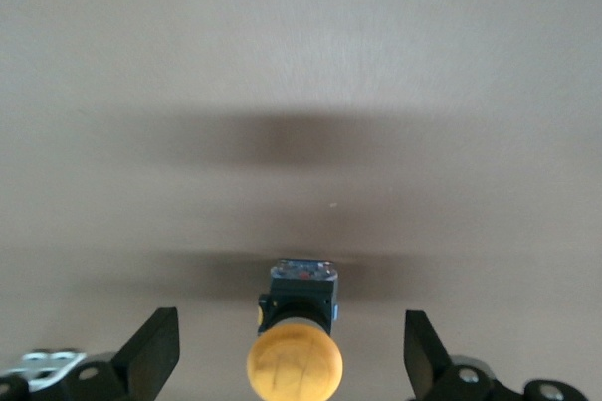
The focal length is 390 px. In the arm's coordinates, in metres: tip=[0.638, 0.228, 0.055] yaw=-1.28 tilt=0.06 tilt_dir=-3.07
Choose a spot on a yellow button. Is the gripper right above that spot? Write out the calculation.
Yellow button: at (294, 363)
Spot straight below the gripper: (295, 320)
Offset right in the picture ≈ 0.001 m
Offset up in the picture ≈ -0.008 m
Picture right, in the arm's axes = (cos(yaw), sin(yaw)) = (cos(-1.28), sin(-1.28)) = (0.287, -0.958)
Picture up, in the arm's axes = (-sin(yaw), cos(yaw)) = (0.958, 0.287)
Move = offset right × picture right + offset up × picture up = 0.001 × (0.287, -0.958) + (-0.008) × (0.958, 0.287) = (-0.007, -0.003) m
Target = tip + move = (0.638, 0.228) + (-0.007, -0.003) = (0.631, 0.225) m
Distance to move = √((-0.007)² + (-0.003)²) = 0.008 m
Lined up (within 0.02 m)? 0.008 < 0.02, so yes
